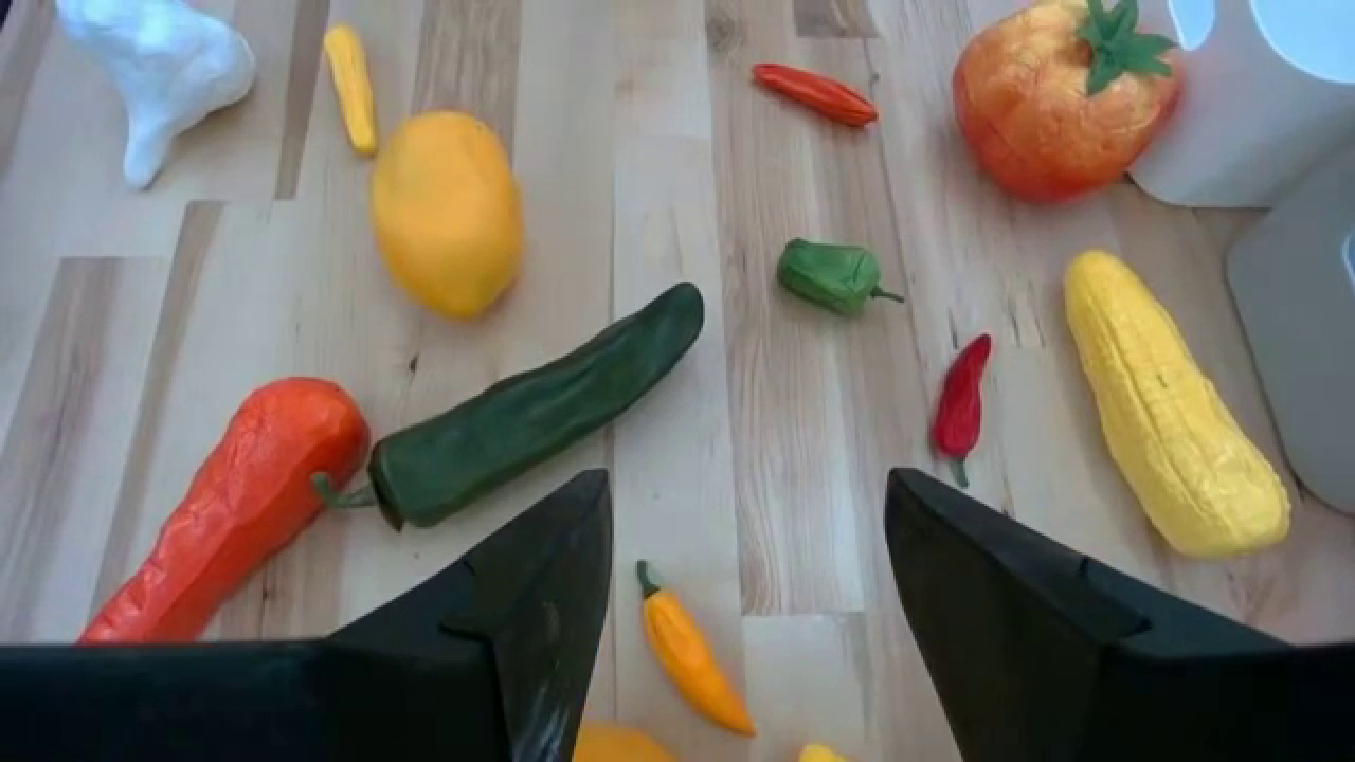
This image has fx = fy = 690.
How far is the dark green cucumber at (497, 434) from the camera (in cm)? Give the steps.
Physical size ≈ 13.4 cm
Opposite edges: (358, 507), (701, 328)
Apparent size = √((701 − 358)² + (507 − 328)²) = 387 px
Depth = focal length × physical size / apparent size = 690 × 13.4 / 387 = 23.9 cm
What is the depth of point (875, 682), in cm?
23.3
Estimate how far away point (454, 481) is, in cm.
22.0
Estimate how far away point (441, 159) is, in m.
0.235
